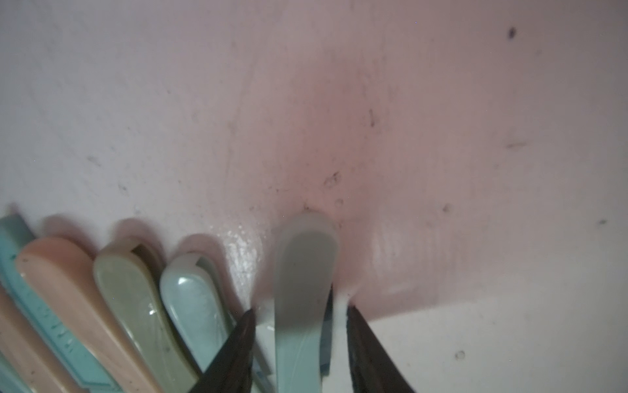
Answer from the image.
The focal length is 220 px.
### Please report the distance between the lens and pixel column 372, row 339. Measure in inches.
2.9 in

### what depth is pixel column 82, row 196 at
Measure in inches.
3.2 in

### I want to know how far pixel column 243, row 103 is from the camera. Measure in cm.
6.9 cm

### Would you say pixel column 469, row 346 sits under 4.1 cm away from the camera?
nope

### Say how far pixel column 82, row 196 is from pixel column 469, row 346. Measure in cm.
17.0 cm

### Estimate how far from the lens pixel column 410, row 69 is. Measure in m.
0.065 m

